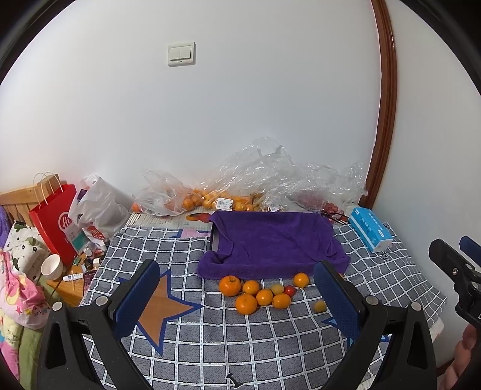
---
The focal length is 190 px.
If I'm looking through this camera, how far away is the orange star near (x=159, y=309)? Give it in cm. 29.5
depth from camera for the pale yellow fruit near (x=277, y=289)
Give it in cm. 34.1
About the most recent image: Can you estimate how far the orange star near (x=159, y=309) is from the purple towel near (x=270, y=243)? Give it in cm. 31.4
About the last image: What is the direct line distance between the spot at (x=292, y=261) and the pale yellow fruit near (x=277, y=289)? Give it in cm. 10.4
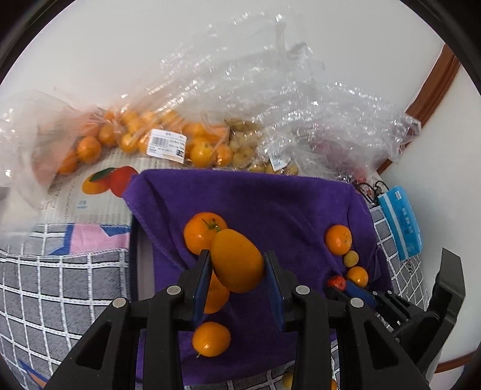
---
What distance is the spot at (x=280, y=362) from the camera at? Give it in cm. 11.6
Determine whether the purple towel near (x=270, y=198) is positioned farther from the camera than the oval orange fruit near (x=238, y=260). Yes.
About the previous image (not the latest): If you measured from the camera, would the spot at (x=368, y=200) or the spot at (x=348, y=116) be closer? spot at (x=348, y=116)
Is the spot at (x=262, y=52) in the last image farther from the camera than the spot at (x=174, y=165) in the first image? No.
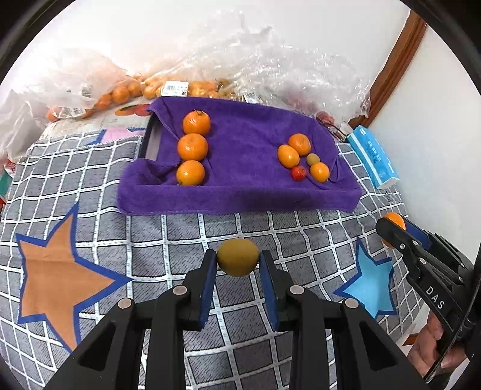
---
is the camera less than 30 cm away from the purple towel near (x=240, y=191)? Yes.
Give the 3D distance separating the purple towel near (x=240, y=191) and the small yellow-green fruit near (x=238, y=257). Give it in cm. 9.9
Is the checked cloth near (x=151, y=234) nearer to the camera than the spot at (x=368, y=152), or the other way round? checked cloth near (x=151, y=234)
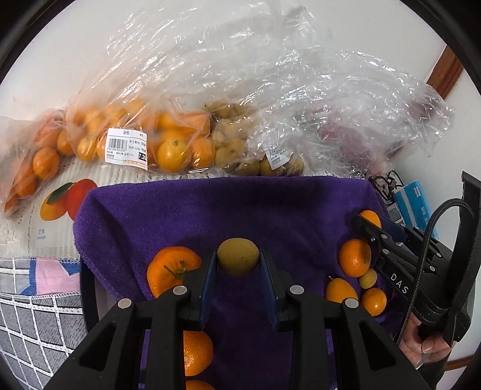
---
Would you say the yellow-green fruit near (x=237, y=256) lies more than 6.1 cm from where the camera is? Yes.
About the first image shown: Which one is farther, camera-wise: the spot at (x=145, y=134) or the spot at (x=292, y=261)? spot at (x=145, y=134)
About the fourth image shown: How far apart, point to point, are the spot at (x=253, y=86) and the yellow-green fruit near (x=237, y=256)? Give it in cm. 16.2
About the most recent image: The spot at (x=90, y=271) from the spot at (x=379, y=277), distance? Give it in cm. 30.1
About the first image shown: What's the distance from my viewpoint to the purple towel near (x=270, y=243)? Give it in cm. 47.5
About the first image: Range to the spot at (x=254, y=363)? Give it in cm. 22.0
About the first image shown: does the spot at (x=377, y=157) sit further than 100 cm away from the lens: No.
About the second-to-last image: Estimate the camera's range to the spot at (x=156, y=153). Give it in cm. 22.8
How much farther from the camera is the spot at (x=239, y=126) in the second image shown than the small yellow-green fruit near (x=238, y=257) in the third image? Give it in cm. 15.4
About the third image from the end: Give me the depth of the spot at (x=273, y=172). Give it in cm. 25.6
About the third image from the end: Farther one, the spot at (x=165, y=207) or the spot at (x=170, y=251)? spot at (x=165, y=207)
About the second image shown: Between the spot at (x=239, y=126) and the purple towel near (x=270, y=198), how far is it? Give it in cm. 12.2
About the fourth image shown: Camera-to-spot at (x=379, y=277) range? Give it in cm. 17.3
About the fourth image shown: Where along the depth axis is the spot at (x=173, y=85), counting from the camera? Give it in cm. 14.1
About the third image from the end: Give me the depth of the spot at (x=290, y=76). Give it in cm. 20.7
